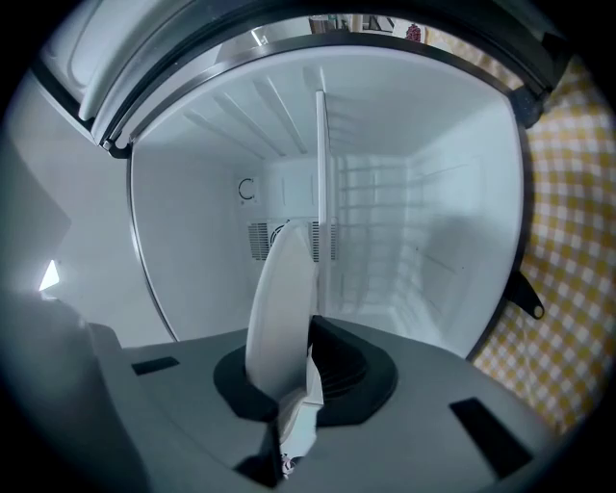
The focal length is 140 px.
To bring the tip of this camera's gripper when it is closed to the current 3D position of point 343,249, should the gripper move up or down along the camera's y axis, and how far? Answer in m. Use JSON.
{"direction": "up", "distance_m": 0.046}

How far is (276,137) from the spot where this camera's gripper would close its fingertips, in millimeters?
218

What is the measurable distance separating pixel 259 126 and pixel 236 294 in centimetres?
33.6

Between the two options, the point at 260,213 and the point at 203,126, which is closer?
the point at 203,126

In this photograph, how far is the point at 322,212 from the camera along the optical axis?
0.12m

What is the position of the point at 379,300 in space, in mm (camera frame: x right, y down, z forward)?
(168, 127, 307)

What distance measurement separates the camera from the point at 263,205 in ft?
0.98

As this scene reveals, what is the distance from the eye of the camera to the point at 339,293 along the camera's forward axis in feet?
1.05

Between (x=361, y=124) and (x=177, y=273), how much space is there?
333 mm

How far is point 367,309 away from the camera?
1.038ft

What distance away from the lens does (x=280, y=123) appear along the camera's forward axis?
141 millimetres

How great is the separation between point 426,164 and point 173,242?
0.41 m

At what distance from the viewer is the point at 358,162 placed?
0.794ft

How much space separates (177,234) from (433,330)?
41.7 centimetres

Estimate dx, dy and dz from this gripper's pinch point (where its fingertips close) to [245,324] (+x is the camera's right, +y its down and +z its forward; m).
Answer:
(-0.134, 0.126, 0.192)

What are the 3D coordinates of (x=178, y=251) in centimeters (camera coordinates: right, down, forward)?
(-20.3, 0.9, 18.6)

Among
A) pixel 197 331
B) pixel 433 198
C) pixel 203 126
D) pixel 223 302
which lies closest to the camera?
pixel 203 126

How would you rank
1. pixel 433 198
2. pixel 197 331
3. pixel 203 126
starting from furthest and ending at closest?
pixel 197 331 → pixel 433 198 → pixel 203 126

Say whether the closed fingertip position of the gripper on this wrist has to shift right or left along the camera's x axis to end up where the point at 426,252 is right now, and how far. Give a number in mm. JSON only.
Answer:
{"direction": "right", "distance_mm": 204}

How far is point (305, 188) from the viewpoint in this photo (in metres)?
0.27

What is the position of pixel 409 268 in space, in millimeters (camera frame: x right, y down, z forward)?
(204, 44, 255)

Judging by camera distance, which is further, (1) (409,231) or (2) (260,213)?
(2) (260,213)

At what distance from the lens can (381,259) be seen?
282mm

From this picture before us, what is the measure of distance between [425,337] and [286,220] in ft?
1.08

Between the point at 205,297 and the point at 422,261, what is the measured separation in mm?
397

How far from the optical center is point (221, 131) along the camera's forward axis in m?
0.14

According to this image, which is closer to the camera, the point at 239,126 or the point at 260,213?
the point at 239,126
